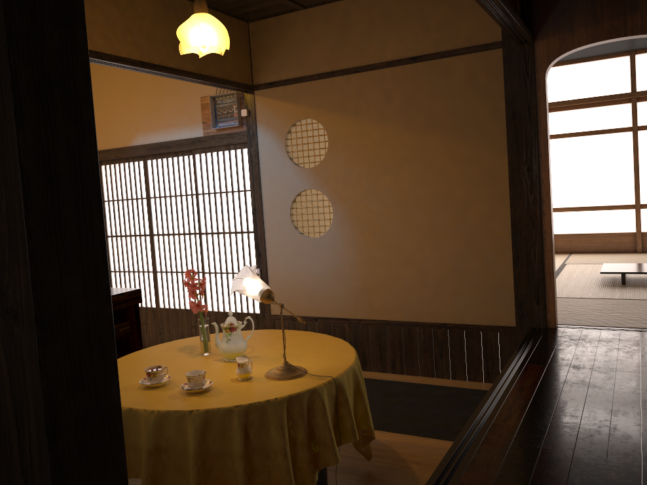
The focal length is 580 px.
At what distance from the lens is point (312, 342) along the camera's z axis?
3.20 metres

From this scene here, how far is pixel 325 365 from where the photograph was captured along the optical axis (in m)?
2.77

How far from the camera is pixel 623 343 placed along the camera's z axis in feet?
12.0

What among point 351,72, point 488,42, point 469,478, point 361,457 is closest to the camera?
point 469,478

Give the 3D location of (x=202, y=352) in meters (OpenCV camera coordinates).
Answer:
(-0.64, 0.58, 3.10)

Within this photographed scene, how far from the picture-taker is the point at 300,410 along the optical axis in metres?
2.42

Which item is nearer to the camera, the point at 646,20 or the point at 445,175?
the point at 646,20

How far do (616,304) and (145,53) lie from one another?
4113 mm

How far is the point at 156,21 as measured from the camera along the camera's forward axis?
13.4 ft

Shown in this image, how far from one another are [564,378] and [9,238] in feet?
9.91

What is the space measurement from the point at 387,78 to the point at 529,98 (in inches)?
42.9

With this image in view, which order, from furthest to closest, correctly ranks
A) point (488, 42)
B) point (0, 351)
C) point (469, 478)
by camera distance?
point (488, 42)
point (469, 478)
point (0, 351)

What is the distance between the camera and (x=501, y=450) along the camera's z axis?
91.9 inches

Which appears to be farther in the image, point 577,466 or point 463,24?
point 463,24

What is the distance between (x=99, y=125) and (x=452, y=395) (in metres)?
4.41

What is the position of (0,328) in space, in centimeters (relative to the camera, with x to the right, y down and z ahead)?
(-38, 10, 69)

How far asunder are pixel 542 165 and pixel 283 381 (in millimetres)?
2522

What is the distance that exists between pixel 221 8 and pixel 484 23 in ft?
6.82

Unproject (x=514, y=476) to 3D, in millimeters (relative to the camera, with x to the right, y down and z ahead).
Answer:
(693, 849, 2130)

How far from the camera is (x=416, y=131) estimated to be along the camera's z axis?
443cm

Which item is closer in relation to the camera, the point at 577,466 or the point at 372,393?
the point at 577,466

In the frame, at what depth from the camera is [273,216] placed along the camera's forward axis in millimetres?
5144

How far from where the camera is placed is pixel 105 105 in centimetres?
597
